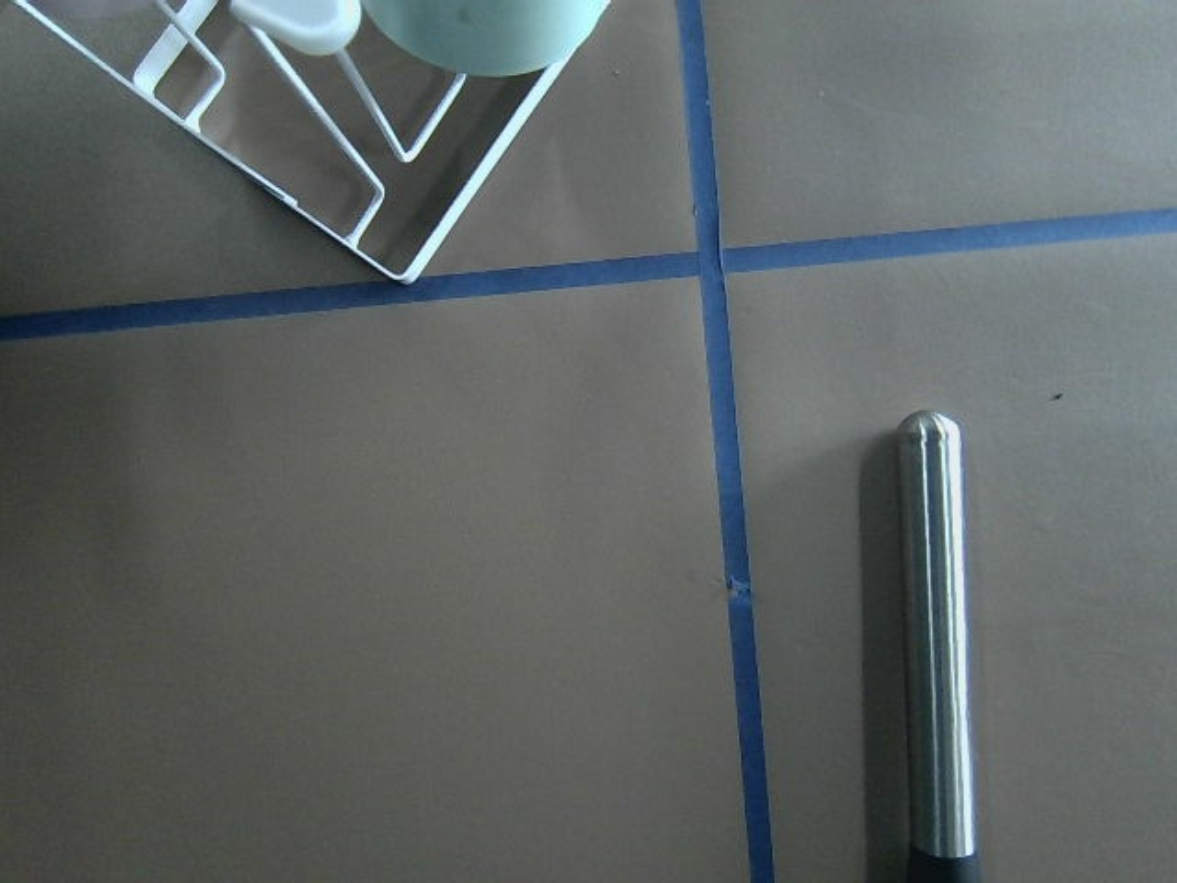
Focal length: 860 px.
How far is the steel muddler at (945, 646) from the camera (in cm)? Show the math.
Physical size ≈ 2.4 cm
Opposite edges: (907, 647), (970, 646)
Size in the image = √((970 - 907)² + (647 - 646)²) = 63 px
Distance from the camera = focal length × physical size / size in the image = 860 × 2.4 / 63 = 32.8 cm
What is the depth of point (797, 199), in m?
0.342
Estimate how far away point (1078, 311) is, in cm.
34.4
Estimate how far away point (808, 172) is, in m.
0.341
